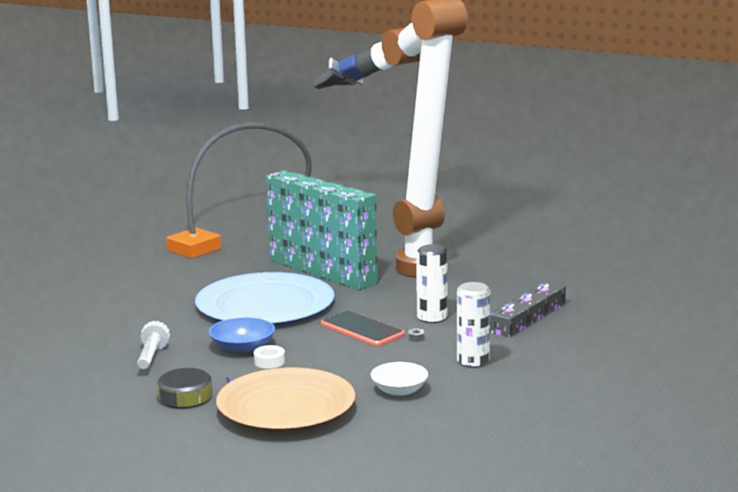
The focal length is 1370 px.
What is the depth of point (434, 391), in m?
2.175
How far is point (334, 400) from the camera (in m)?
2.129
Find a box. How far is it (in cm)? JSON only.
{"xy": [526, 309], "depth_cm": 240.2}
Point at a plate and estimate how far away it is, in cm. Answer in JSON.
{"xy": [265, 297], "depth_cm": 256.7}
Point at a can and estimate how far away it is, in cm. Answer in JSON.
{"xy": [431, 283], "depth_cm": 241.3}
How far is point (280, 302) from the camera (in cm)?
254.0
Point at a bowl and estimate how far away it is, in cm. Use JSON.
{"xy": [241, 334], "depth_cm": 238.9}
